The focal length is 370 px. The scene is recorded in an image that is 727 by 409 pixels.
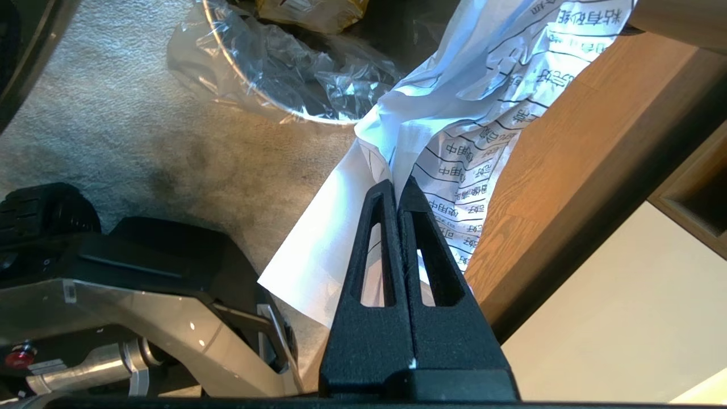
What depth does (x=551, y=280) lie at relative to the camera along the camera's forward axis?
1020mm

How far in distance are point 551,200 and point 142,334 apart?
2.873 ft

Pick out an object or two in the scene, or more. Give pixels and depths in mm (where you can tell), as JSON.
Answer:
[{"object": "printed sheet", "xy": [455, 113], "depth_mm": 136}, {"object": "bin", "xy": [249, 91], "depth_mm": 264}, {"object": "gold wrapper", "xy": [309, 10]}]

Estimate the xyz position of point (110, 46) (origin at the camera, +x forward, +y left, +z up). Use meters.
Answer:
(0.473, 0.339, 0.213)

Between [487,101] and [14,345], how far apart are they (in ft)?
2.09

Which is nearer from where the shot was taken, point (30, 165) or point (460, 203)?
point (460, 203)

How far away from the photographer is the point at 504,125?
140 millimetres

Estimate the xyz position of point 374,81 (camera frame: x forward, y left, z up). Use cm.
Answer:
(31.5, -0.8, 10.9)

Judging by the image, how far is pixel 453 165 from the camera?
0.14m

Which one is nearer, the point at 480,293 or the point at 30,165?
the point at 30,165

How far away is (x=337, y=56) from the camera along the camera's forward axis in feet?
1.14

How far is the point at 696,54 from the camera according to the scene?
0.71m

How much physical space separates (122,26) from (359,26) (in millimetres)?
330

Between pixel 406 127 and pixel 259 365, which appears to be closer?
pixel 406 127

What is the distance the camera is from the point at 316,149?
2.173ft

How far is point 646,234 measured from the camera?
31.01 inches

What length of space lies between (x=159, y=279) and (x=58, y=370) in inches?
8.59

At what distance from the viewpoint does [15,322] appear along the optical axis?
43.6 cm
